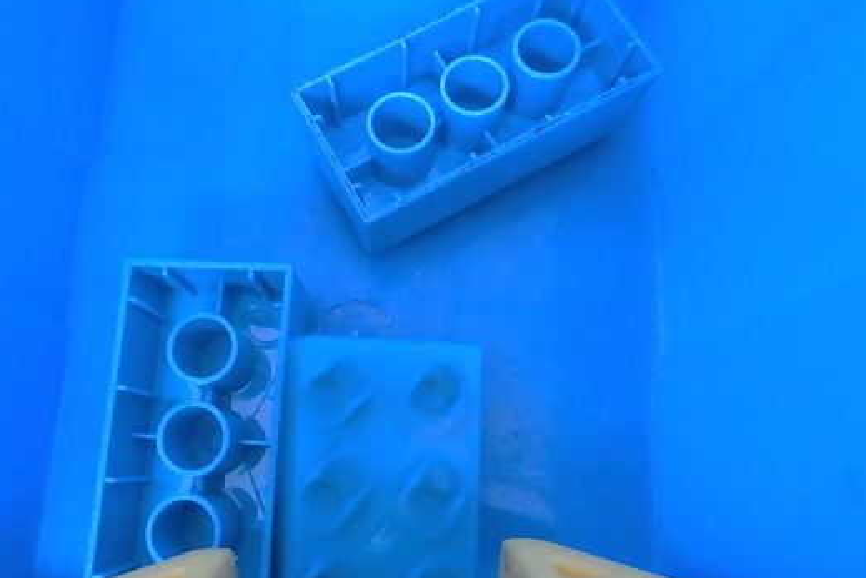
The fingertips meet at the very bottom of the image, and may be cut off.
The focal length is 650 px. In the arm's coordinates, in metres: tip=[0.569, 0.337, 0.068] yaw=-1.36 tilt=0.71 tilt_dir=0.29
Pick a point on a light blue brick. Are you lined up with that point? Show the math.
Light blue brick: pixel (375, 497)
Where the gripper would land, going straight down: (369, 572)
Error right in the image ≈ 0.001 m
Error up in the image ≈ 0.011 m
Image right, in the arm's axes = (cos(yaw), sin(yaw)) = (cos(-1.36), sin(-1.36)) = (0.209, -0.978)
Image up, in the arm's axes = (-sin(yaw), cos(yaw)) = (0.978, 0.209)
Move = error right × image right + error up × image up = 0.001 × (0.209, -0.978) + 0.011 × (0.978, 0.209) = (0.011, 0.001) m
New position = tip + move = (0.569, 0.337) + (0.011, 0.001) = (0.580, 0.338) m
Distance to move = √(0.011² + 0.001²) = 0.011 m
Lined up (within 0.02 m)? 0.011 < 0.02, so yes
